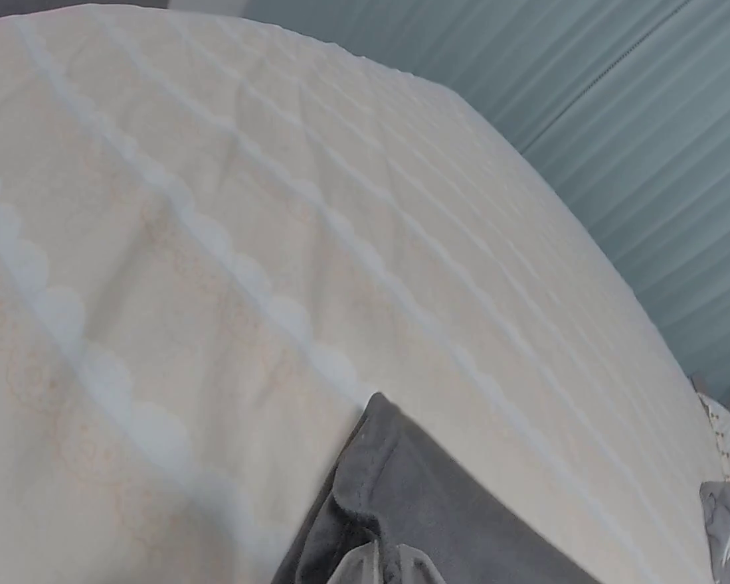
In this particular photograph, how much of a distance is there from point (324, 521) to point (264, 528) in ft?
0.070

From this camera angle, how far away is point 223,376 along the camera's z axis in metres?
0.122

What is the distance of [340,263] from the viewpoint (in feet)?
0.647

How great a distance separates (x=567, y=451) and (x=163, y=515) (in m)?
0.258

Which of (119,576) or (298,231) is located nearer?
(119,576)

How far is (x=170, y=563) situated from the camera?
0.238ft

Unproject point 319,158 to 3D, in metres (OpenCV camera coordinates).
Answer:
(-0.034, -0.102, 0.261)

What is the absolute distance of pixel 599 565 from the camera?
15.8cm

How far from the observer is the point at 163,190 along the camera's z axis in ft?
0.517

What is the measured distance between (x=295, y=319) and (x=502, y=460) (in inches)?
5.48

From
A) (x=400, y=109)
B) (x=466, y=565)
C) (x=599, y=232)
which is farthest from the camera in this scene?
(x=599, y=232)

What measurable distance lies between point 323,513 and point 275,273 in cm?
11.1

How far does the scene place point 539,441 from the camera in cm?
20.1

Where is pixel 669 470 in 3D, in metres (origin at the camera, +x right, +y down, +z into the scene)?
(0.441, 0.230, 0.339)

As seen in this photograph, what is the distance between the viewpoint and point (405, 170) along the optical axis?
344 mm

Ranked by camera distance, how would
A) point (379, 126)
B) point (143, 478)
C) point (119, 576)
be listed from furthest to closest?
point (379, 126)
point (143, 478)
point (119, 576)

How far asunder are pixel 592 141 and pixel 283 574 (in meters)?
1.595

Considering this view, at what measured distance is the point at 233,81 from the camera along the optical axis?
277mm

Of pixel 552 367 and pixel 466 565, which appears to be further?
pixel 552 367

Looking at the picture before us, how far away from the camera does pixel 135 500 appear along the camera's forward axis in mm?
80

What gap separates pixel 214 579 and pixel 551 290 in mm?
429

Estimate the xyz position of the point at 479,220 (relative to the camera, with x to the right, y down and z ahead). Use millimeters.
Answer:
(125, -83, 379)

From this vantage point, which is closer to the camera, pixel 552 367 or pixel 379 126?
pixel 552 367
